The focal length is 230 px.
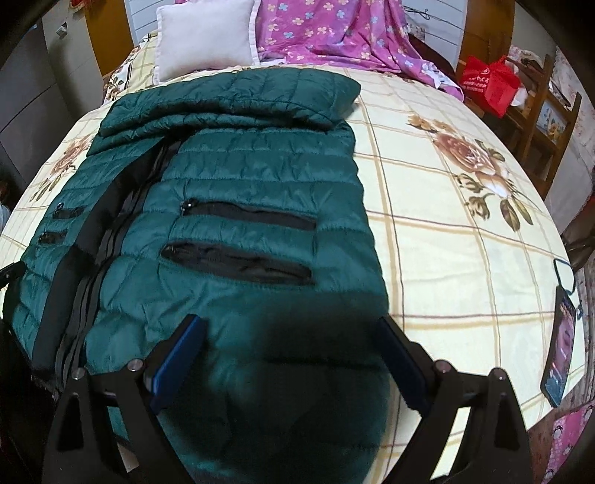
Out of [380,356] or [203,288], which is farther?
[203,288]

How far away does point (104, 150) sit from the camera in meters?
0.264

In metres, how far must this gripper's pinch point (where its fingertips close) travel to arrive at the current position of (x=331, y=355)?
0.034

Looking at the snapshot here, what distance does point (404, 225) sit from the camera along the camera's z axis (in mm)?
192

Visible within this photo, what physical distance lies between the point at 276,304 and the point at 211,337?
42 mm

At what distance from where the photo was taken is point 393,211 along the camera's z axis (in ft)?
0.661

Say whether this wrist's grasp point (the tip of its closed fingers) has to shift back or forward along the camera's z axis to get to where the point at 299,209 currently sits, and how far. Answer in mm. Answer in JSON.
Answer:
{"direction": "forward", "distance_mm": 44}

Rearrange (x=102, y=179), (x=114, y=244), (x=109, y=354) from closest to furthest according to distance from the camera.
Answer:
1. (x=109, y=354)
2. (x=114, y=244)
3. (x=102, y=179)

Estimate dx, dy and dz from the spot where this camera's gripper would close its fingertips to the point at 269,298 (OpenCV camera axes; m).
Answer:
(-0.011, -0.011, 0.000)

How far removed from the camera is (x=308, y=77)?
0.834 ft

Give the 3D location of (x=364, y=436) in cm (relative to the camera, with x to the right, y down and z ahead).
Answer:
(3.9, 9.1, 8.2)

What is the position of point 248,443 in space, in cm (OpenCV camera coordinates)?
(-1.9, 9.4, 8.4)

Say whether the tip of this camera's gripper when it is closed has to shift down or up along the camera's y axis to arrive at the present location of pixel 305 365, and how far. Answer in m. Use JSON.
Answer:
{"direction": "down", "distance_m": 0.020}

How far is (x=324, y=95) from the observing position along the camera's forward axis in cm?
23.2

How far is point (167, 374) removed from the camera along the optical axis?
0.070m

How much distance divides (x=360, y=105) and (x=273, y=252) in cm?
35.6

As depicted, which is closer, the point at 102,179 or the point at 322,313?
the point at 322,313

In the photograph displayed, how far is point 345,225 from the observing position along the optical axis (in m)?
0.160

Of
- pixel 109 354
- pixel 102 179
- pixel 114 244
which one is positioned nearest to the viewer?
pixel 109 354

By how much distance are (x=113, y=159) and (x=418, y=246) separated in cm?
40.1

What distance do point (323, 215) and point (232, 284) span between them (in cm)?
8.3

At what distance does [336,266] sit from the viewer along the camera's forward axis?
14.3 cm

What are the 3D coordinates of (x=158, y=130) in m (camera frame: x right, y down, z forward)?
(-0.181, -0.175, 0.248)

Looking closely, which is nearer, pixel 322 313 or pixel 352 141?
pixel 322 313

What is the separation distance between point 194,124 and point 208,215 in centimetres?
16.8

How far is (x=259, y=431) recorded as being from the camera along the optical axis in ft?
0.286

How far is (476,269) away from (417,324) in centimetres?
9.3
